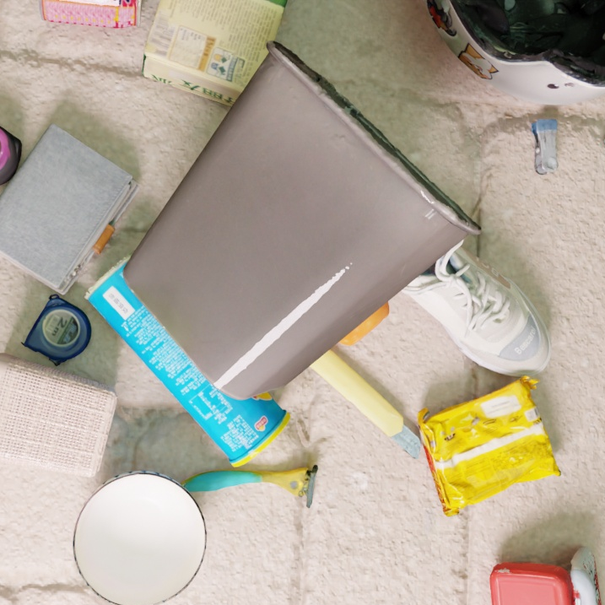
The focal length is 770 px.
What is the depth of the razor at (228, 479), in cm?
73.4
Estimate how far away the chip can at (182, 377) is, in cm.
71.4
